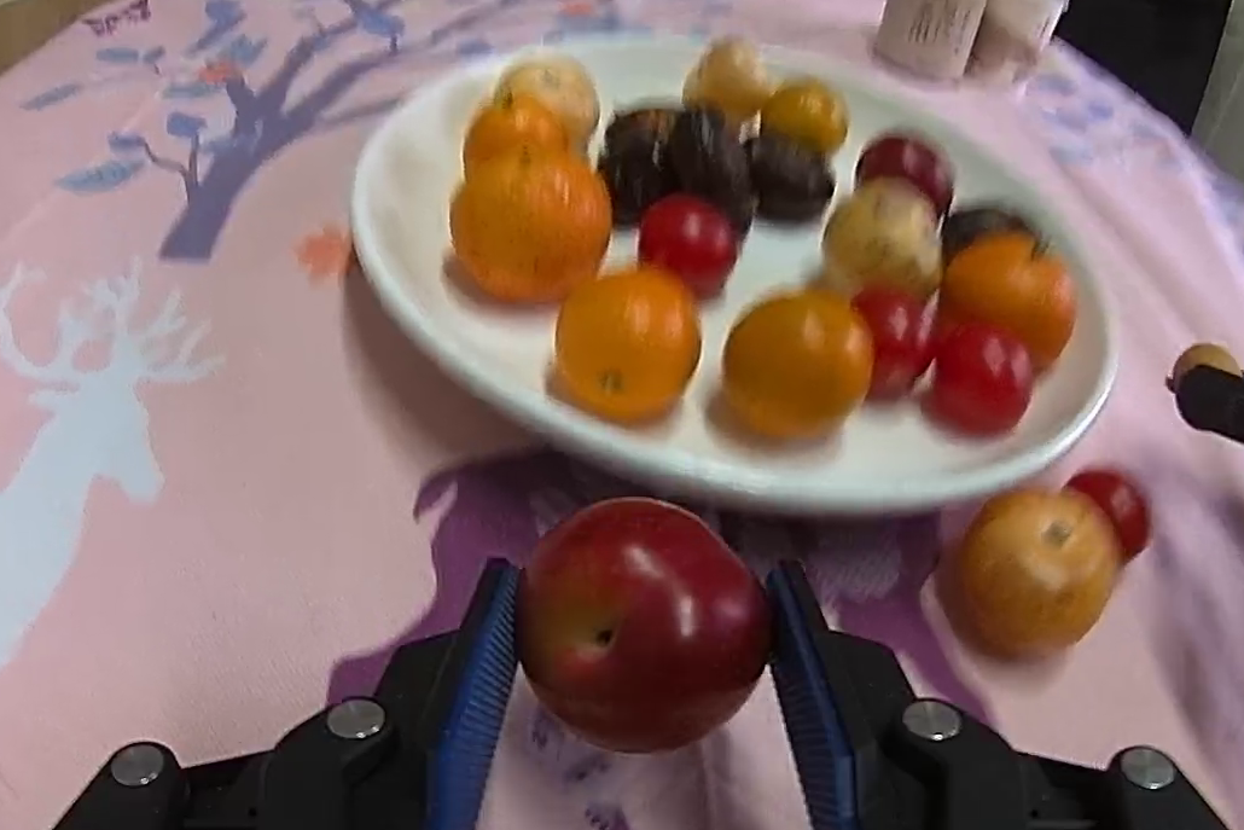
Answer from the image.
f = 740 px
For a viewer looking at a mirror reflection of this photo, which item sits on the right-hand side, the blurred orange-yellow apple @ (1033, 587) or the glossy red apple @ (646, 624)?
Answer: the glossy red apple
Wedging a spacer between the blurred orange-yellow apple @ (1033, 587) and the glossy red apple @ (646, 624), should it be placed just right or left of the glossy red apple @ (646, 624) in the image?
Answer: right
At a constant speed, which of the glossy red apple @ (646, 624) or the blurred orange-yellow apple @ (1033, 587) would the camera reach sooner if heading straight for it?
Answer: the glossy red apple
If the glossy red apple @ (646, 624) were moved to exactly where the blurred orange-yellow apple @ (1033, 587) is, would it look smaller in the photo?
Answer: yes
